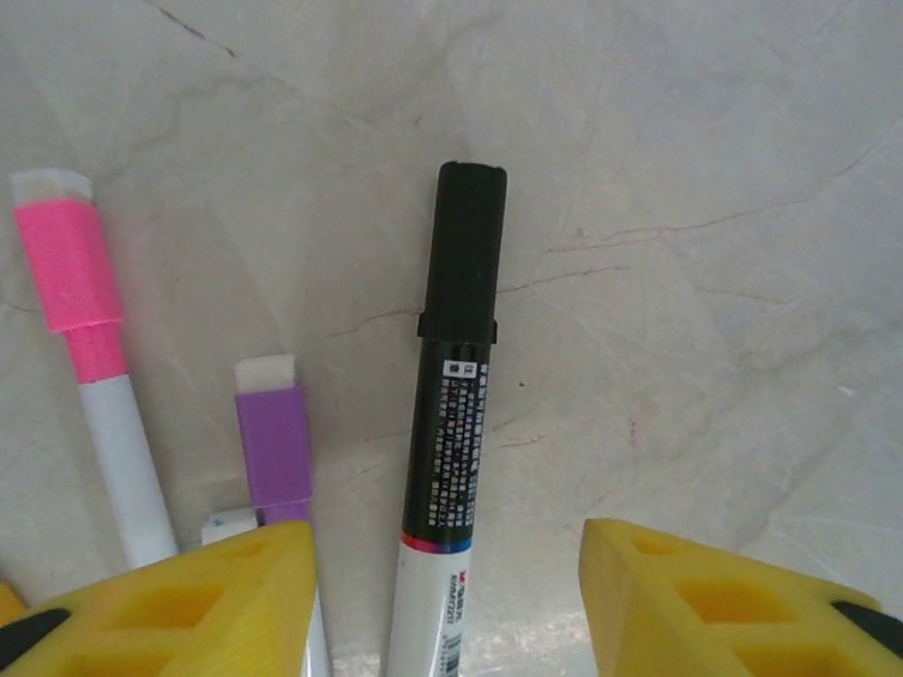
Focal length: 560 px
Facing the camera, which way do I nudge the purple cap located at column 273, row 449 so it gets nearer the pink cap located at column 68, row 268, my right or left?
right

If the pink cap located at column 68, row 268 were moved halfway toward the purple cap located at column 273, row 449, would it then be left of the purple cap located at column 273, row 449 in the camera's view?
yes

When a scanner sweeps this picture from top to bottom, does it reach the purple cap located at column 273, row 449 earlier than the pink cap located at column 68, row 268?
no

